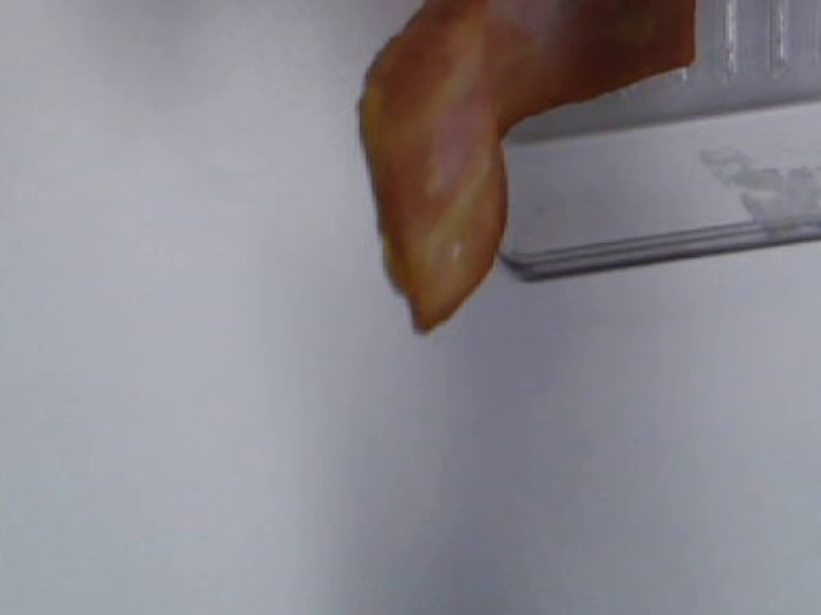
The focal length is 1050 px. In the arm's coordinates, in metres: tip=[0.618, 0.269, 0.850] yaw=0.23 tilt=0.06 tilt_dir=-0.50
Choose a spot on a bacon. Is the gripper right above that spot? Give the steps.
Bacon: pixel (530, 69)
Going straight down, the gripper lands at: (395, 307)
Offset right in the picture: about 0.032 m
Offset up in the picture: about 0.010 m
Picture right, in the arm's axes = (cos(yaw), sin(yaw)) = (cos(0.23), sin(0.23)) = (0.974, 0.228)
Picture up, in the arm's axes = (-sin(yaw), cos(yaw)) = (-0.228, 0.974)
Move = offset right * picture right + offset up * picture up = 0.032 * (0.974, 0.228) + 0.010 * (-0.228, 0.974) = (0.029, 0.017) m
New position = tip + move = (0.618, 0.269) + (0.029, 0.017) = (0.647, 0.286) m
Length of the move = sqrt(0.029^2 + 0.017^2) = 0.034 m
Lined up (within 0.02 m)? 0.034 >= 0.02, so no
